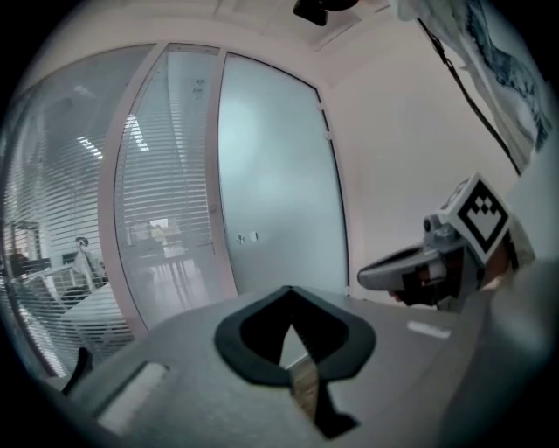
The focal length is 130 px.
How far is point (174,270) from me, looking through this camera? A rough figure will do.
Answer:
About 0.37 m.
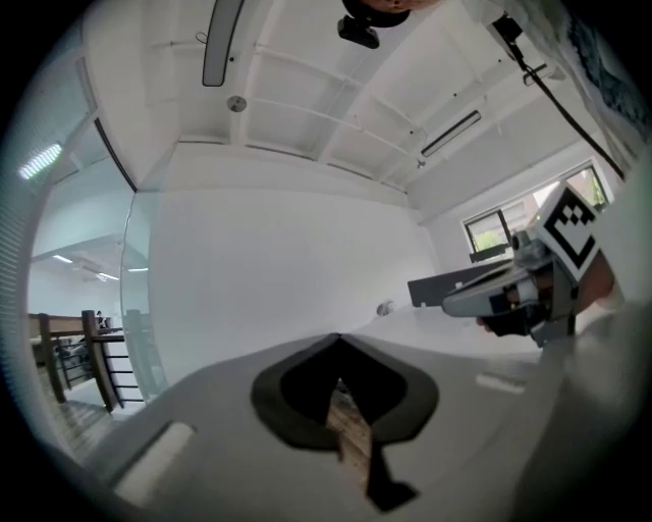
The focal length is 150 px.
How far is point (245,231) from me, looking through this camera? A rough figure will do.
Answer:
About 1.47 m.
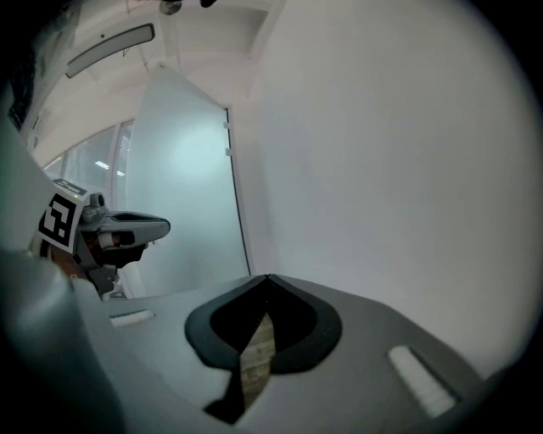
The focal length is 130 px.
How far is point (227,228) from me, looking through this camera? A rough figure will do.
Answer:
About 1.04 m.
